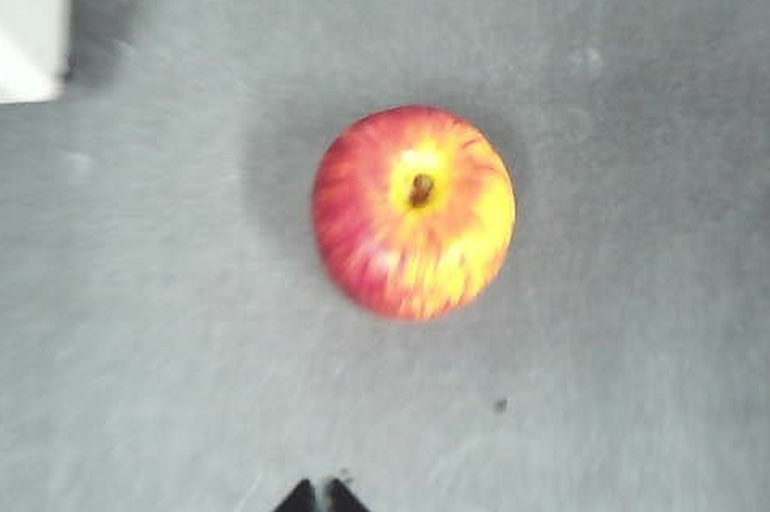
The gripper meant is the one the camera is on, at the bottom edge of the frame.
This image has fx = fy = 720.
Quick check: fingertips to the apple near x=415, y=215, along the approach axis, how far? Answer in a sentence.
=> In the gripper's forward direction, the gap from the tips to the apple near x=415, y=215 measures 129 millimeters.
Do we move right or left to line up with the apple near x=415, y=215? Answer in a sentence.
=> Horizontally, the apple near x=415, y=215 is offset from the gripper to the right.
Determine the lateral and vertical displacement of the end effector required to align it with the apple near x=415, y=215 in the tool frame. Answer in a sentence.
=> The sideways and vertical offset from the gripper's axis to the apple near x=415, y=215 is 31 millimeters right and 29 millimeters up.
